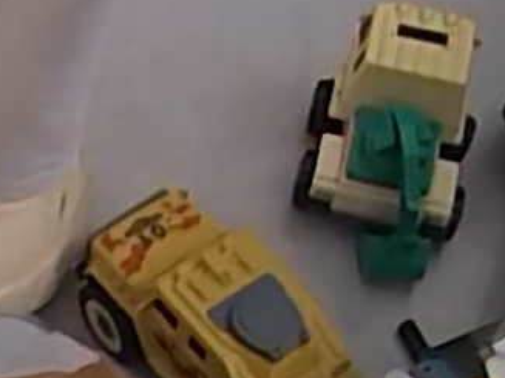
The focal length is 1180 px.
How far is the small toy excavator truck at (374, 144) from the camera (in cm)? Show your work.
Edge pixels: (421, 4), (365, 281)
Actual size ≈ 11.8 cm
Size in the image = √((421 − 365)² + (281 − 4)²) = 283 px
Depth = focal length × actual size ÷ size in the image = 1180 × 11.8 ÷ 283 = 49.2 cm
